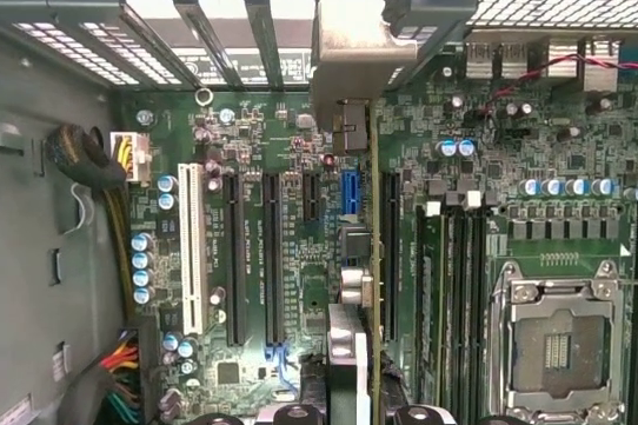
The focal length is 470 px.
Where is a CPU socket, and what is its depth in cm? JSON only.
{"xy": [560, 345], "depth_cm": 25.6}
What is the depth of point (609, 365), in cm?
25.8
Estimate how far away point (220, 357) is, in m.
0.249
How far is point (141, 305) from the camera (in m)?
0.242
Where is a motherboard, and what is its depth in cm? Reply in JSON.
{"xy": [540, 227], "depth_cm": 24.6}
